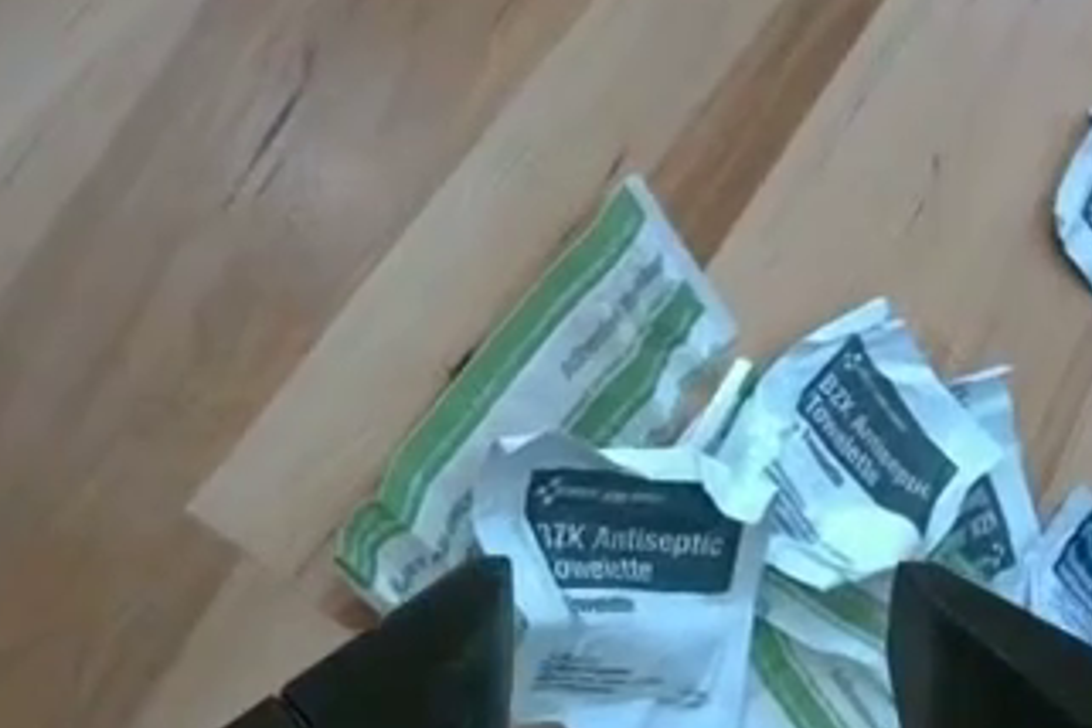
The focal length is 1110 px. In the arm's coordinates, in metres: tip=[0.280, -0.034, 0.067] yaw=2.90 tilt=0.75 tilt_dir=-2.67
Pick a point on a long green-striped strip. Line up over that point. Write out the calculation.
Long green-striped strip: at (784, 678)
Where the gripper would land: (428, 607)
Error right in the picture ≈ 0.064 m
Error up in the picture ≈ -0.014 m
Picture right, in the arm's axes = (cos(yaw), sin(yaw)) = (cos(2.90), sin(2.90)) = (-0.971, 0.239)
Picture up, in the arm's axes = (-sin(yaw), cos(yaw)) = (-0.239, -0.971)
Move = error right * picture right + error up * picture up = 0.064 * (-0.971, 0.239) + (-0.014) * (-0.239, -0.971) = (-0.059, 0.029) m
Target = tip + move = (0.280, -0.034) + (-0.059, 0.029) = (0.221, -0.005) m
Distance to move = sqrt((-0.059)^2 + 0.029^2) = 0.066 m
Lined up already (within 0.02 m)? 0.066 >= 0.02, so no
